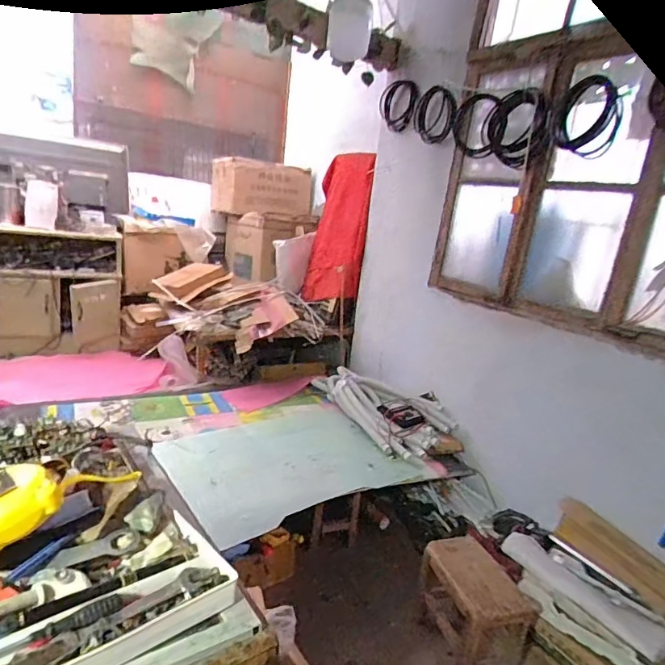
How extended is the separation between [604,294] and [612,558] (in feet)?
2.498

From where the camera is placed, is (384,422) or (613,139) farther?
(384,422)

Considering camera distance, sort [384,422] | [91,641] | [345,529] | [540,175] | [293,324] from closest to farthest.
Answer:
[91,641], [540,175], [345,529], [384,422], [293,324]

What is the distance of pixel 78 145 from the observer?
2.439 metres

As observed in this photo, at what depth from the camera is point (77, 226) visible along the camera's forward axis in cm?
244.0

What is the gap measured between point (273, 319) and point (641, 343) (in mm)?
1365

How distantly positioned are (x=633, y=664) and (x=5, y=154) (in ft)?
10.236

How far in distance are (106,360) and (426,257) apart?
159.6 cm

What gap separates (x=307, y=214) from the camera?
2.737m

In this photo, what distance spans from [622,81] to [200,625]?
158.3 centimetres

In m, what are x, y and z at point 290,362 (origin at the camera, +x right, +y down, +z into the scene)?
(-0.215, 0.154, 2.430)

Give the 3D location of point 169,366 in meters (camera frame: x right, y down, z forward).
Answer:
(-0.773, 0.163, 2.278)

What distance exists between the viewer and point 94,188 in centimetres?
255.9

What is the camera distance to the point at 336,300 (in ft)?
7.818

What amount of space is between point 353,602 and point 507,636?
43.0 centimetres

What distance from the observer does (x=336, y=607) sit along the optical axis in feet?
4.626

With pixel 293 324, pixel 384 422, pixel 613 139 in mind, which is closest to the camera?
pixel 613 139

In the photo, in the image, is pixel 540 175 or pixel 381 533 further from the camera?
pixel 381 533

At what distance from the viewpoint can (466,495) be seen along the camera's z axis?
178.4cm

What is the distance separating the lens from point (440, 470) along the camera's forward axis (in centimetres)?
182.0

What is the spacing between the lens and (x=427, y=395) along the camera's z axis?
1978 millimetres

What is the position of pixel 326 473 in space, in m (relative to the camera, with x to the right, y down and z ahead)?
(-0.021, 0.485, 1.649)
